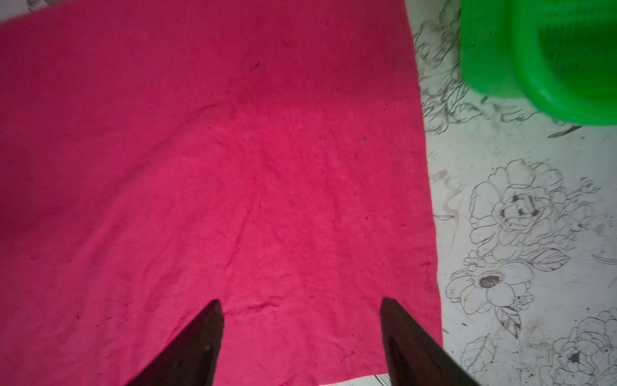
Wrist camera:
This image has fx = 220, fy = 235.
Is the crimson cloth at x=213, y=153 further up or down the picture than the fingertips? Up.
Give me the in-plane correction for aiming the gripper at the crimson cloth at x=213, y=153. Left 9.5 centimeters; up 1.9 centimeters.
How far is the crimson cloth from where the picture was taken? Around 22.3 centimeters.
